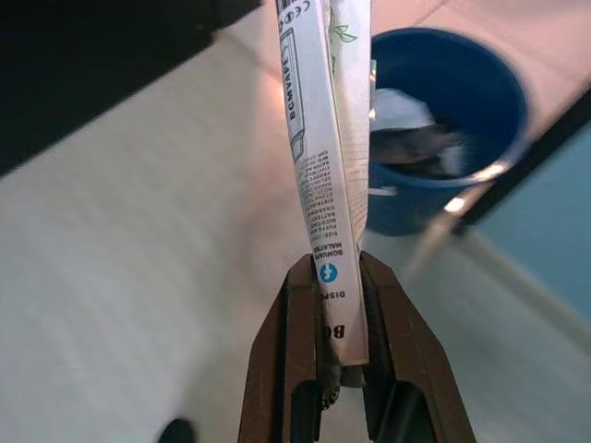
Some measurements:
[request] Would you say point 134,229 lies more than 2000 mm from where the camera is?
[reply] No
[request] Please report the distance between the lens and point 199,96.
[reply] Estimated at 900 mm.
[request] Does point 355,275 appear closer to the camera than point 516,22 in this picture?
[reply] Yes
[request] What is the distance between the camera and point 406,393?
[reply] 67 mm.
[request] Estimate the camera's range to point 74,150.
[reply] Roughly 864 mm.
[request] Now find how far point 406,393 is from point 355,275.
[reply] Around 26 mm, point to point.
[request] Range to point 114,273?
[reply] 760 mm from the camera.
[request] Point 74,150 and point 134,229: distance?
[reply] It's about 254 mm.
